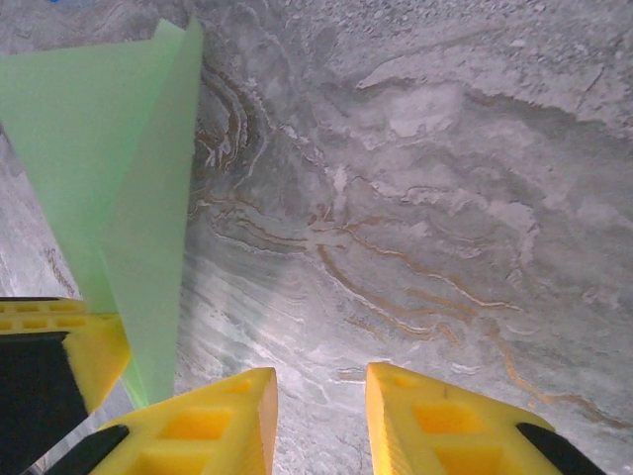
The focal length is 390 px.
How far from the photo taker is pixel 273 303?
16.8 centimetres

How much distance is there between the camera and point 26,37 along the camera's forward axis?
34.9cm

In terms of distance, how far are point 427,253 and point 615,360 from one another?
0.180 ft

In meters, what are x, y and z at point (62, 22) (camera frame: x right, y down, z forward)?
(-0.198, -0.167, 0.297)

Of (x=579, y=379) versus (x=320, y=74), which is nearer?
(x=579, y=379)

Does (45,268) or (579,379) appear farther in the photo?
(45,268)

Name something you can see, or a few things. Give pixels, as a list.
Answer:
- plane (108,159)

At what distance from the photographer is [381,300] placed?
13.5cm

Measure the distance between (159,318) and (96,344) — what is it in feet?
0.109

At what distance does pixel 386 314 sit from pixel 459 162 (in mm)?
56

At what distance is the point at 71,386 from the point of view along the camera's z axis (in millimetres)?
142

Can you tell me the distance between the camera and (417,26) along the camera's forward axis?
123 millimetres

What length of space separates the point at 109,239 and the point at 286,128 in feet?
0.280

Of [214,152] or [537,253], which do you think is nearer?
[537,253]

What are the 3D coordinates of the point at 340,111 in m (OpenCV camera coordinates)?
(0.008, -0.047, 0.143)

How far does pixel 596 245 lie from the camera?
0.097 m

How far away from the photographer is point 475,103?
0.371ft

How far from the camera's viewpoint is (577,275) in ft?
0.326
